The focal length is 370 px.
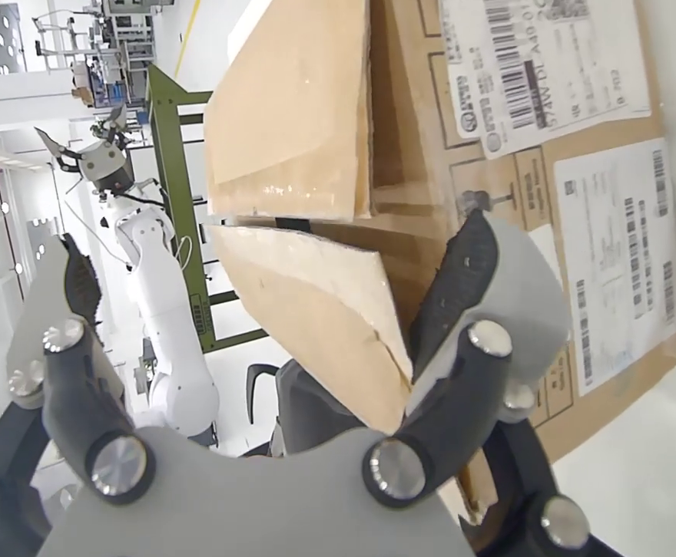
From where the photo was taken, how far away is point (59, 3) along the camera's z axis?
155.21 inches

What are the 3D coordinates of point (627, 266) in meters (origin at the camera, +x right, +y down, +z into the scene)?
(0.129, -0.005, 0.180)

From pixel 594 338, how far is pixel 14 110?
20.058 feet

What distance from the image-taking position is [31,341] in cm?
7.6

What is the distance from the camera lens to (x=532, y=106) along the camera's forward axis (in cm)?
13.8

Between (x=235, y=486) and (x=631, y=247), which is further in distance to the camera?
(x=631, y=247)

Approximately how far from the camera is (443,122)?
0.119 metres

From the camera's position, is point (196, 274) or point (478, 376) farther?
point (196, 274)

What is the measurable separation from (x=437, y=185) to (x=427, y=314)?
4.5 centimetres

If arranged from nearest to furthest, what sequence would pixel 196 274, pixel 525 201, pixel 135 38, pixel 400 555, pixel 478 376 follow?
1. pixel 400 555
2. pixel 478 376
3. pixel 525 201
4. pixel 196 274
5. pixel 135 38

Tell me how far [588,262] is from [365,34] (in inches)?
5.16

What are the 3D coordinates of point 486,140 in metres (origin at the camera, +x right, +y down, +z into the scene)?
(0.051, -0.048, 0.129)

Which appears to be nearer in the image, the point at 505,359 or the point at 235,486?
the point at 235,486

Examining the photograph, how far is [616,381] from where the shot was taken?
7.45 inches

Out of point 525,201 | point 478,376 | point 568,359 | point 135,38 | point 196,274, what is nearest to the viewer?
point 478,376

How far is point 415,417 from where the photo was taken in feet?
0.245

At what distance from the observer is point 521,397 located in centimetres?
8.6

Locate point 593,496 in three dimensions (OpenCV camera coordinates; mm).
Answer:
(187, 160, 310)

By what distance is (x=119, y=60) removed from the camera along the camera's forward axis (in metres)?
4.059

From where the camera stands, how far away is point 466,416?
0.073 meters

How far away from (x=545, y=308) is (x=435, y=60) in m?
0.083

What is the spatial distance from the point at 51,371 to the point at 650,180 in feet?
0.793

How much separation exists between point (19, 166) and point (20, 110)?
1.768 metres
